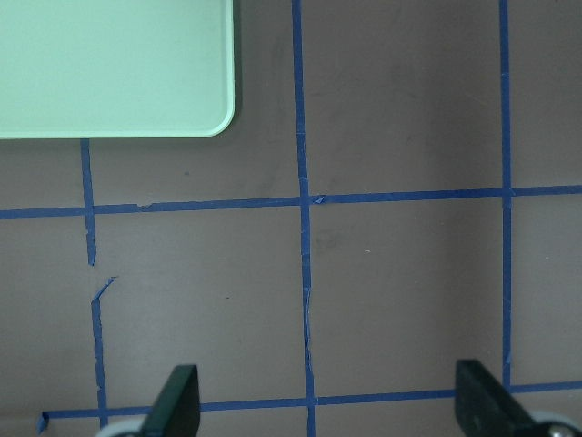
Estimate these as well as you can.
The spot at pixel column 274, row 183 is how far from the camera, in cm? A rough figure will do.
48
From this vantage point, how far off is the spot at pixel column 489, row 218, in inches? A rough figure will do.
19
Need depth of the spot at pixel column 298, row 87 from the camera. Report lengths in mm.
474
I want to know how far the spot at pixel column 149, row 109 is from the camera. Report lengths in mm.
467
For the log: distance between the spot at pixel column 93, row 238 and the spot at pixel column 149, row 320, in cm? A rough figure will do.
11
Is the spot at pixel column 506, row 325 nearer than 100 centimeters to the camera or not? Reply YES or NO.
YES
